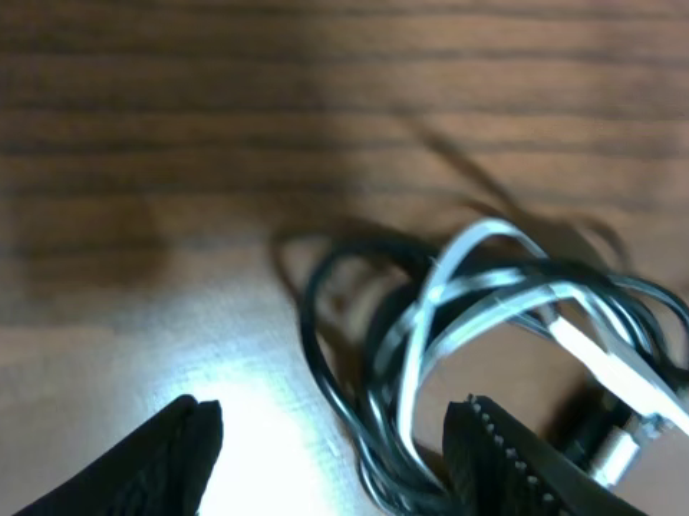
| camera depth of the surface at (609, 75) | 16.0 centimeters. |
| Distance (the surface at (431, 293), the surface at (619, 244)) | 8.8 centimeters. |
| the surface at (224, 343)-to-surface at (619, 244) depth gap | 4.5 centimeters. |
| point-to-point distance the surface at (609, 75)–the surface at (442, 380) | 11.9 centimeters. |
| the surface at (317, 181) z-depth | 13.2 centimeters. |
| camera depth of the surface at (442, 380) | 15.9 centimeters. |
